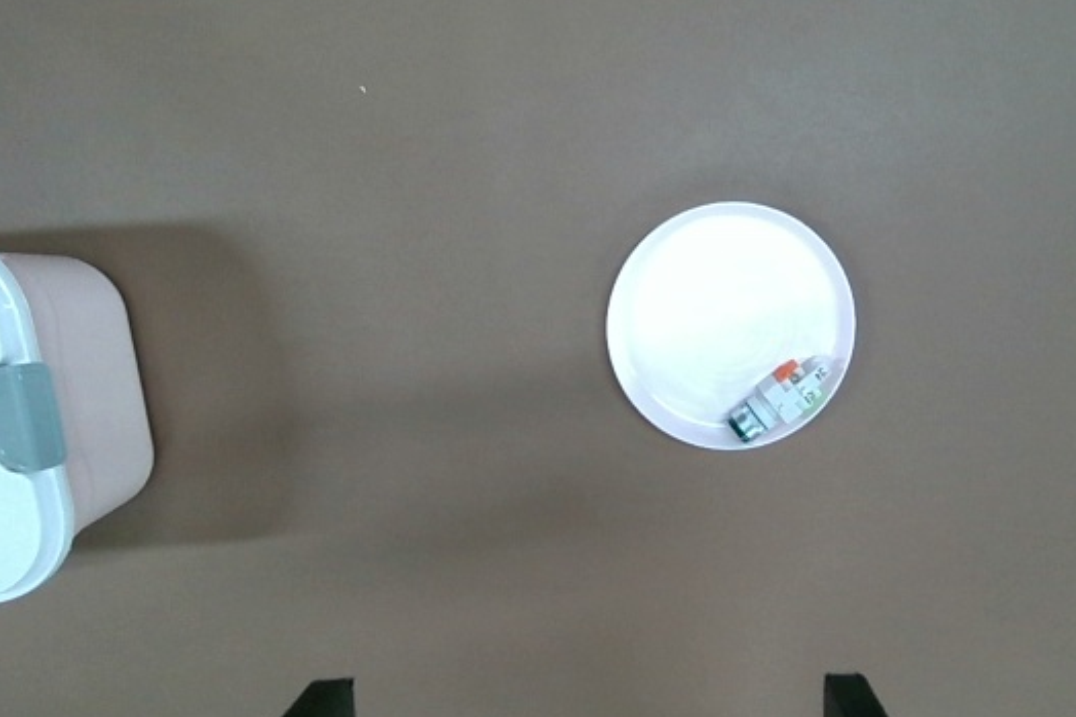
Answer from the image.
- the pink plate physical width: 19 cm.
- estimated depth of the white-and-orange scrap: 58 cm.
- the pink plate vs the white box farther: The pink plate.
